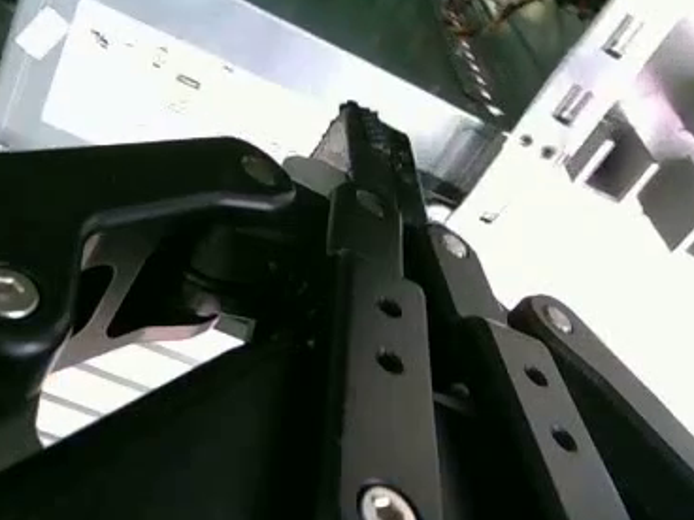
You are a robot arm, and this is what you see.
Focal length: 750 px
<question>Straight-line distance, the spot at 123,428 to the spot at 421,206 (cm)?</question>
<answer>8.4 cm</answer>
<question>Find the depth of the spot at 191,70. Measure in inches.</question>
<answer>It's about 8.3 in away.</answer>
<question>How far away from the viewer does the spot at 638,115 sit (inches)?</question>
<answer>15.1 in or so.</answer>
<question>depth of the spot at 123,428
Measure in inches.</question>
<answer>2.8 in, roughly.</answer>
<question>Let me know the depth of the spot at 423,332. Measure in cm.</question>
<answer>Maybe 9.7 cm.</answer>
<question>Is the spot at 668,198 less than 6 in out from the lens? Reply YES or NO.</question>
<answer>NO</answer>
